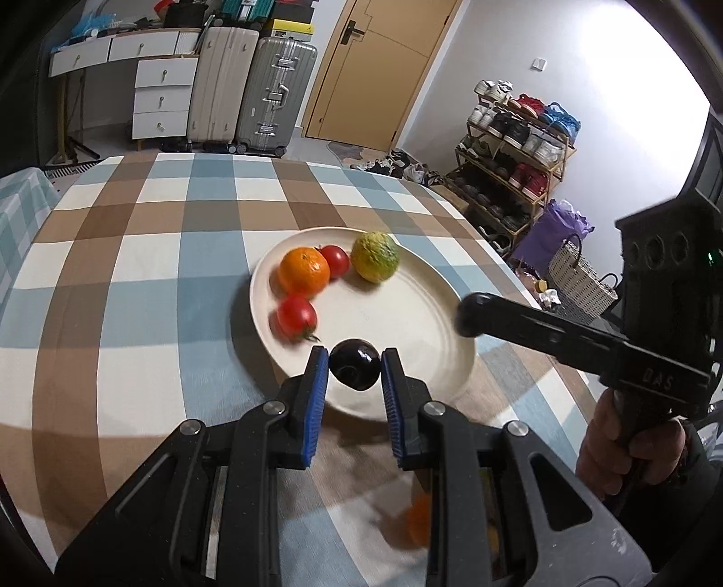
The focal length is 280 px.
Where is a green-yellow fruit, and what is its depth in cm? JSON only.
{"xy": [375, 253], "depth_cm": 24.7}
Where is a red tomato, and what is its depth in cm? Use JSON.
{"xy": [335, 255], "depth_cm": 24.5}
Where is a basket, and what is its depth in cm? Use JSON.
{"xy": [578, 286], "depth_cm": 81.6}
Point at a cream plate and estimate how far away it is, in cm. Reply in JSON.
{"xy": [407, 312], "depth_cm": 26.2}
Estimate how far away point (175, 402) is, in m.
0.135
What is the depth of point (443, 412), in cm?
7.8
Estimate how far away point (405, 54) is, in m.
1.678
